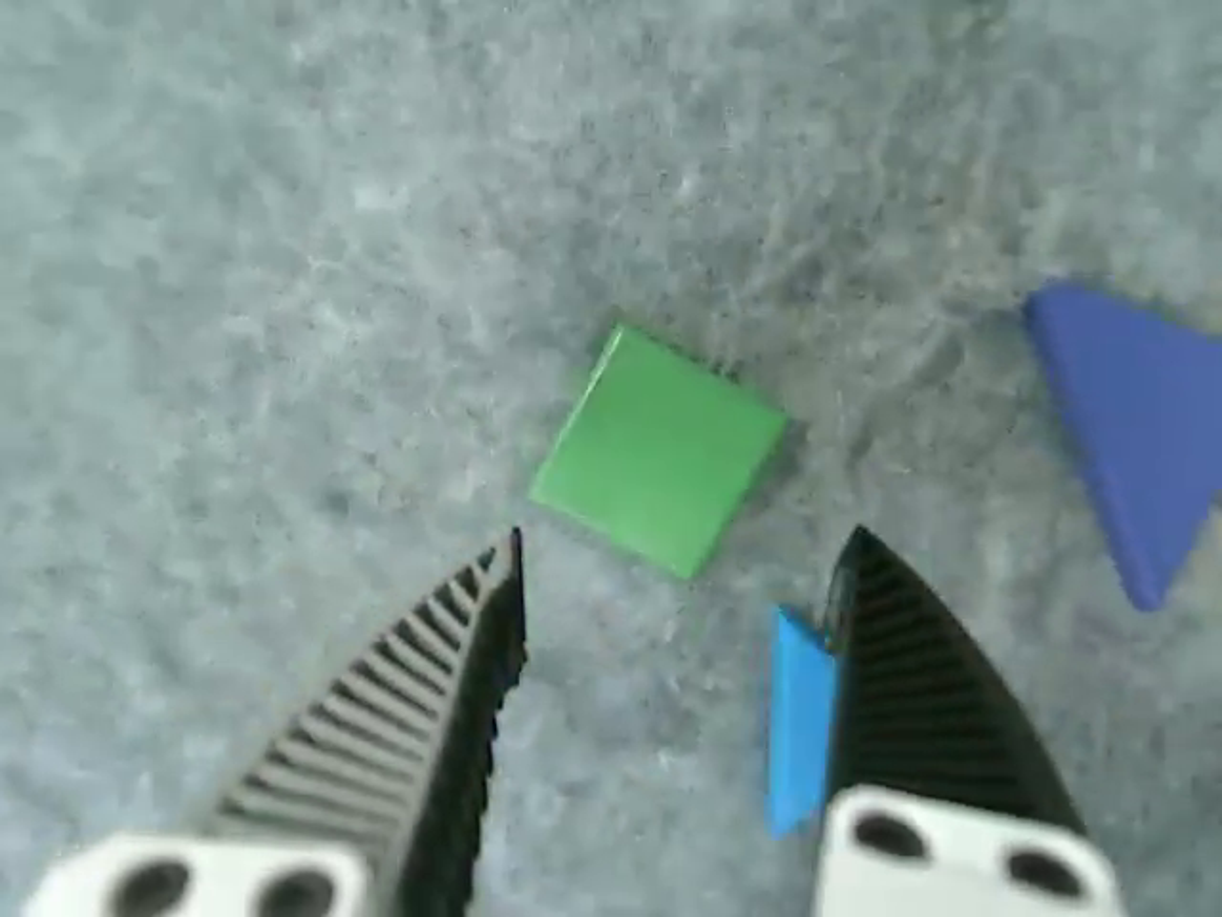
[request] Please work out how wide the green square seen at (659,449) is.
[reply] 3.1 cm
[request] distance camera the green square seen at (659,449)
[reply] 14.0 cm
